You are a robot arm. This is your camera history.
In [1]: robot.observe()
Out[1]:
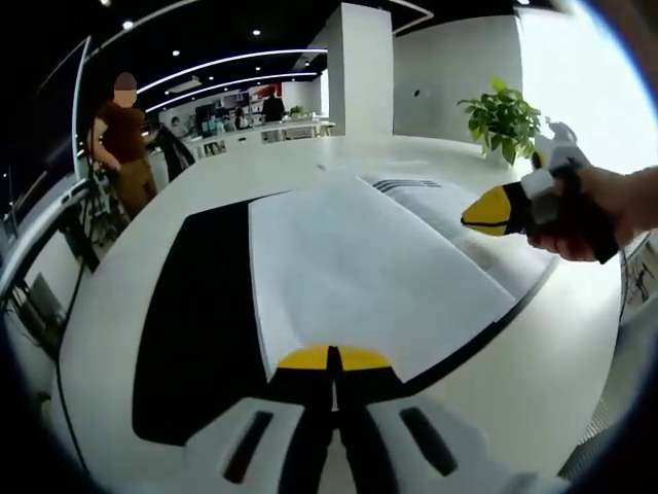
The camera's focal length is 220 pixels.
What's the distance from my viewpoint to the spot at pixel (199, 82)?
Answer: 152.4 inches
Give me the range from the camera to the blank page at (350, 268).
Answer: 7.1 inches
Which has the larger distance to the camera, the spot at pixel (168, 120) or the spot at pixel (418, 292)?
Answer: The spot at pixel (168, 120)
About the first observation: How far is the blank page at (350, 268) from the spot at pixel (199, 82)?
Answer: 273.9 inches
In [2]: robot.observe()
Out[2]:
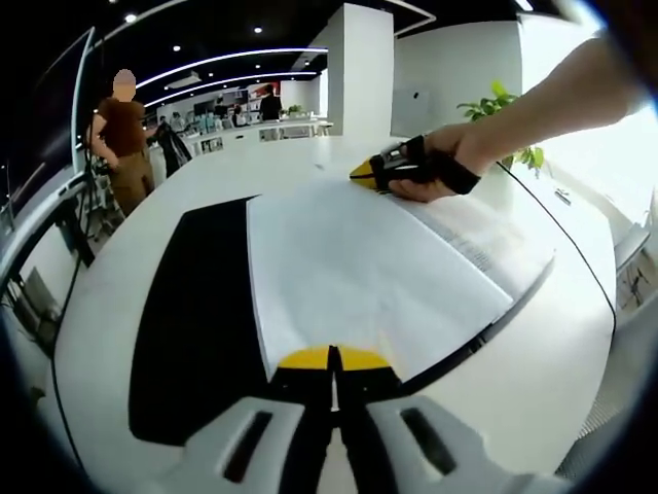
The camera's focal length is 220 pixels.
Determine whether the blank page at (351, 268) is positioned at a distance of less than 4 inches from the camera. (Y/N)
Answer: N
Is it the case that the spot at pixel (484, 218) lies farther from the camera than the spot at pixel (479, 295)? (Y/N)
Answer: Y
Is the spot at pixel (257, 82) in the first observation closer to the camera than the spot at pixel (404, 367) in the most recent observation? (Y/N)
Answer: N
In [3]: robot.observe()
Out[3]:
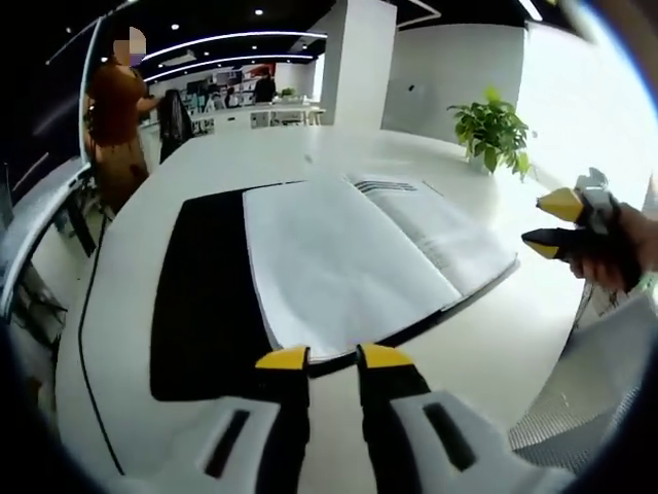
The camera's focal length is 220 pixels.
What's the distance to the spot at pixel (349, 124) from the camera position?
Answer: 103.3 inches
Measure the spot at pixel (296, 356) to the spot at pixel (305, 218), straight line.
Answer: 8.3 inches
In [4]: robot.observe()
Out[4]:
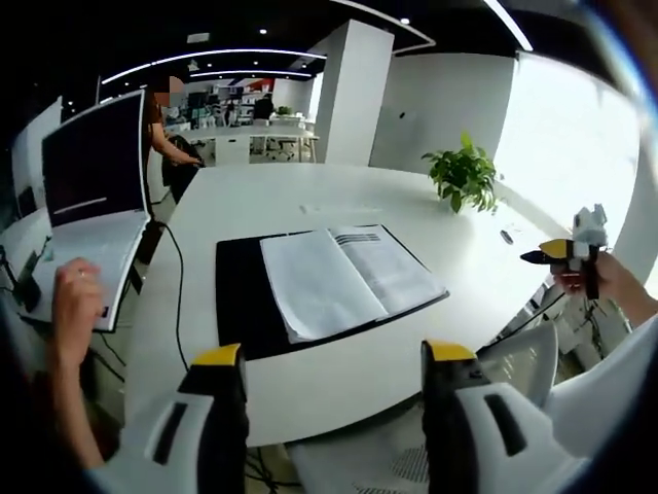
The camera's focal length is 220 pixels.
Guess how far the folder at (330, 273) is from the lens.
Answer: 18.1 inches
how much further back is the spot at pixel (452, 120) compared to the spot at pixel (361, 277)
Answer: 70.6 inches
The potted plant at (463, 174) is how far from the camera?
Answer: 31.7 inches
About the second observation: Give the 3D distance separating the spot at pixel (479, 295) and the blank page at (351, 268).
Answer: 4.4 inches
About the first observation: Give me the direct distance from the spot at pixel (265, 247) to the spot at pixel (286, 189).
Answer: 6.7 inches
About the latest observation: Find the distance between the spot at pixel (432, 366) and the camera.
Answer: 3.1 inches
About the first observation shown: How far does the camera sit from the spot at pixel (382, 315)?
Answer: 5.5 inches
